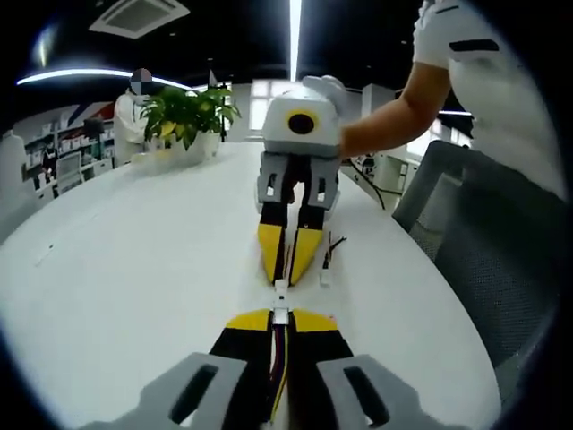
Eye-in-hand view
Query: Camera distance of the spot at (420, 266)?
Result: 0.181 m
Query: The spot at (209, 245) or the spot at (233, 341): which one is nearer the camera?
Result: The spot at (233, 341)
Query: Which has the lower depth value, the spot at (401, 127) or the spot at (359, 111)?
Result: The spot at (401, 127)
